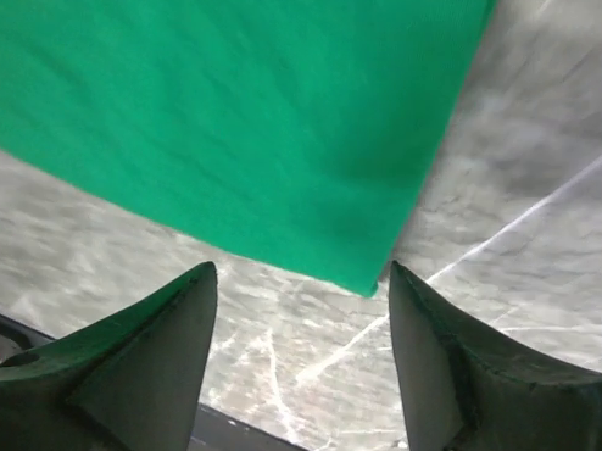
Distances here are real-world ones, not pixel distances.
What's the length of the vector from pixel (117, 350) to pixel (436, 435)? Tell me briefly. It's about 58mm.
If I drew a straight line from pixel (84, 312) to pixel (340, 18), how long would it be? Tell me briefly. ~316mm
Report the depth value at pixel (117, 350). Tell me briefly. I'd say 83mm.
